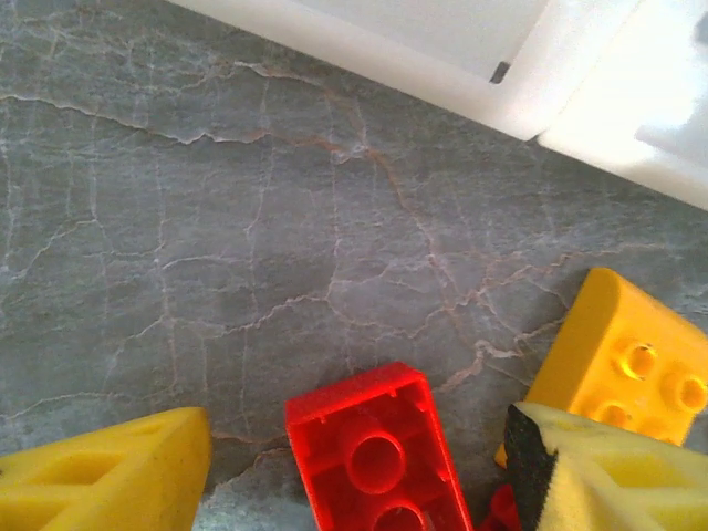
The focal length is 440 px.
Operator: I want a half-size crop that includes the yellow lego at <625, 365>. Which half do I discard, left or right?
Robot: left
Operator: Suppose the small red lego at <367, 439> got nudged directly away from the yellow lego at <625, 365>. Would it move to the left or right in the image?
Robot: left
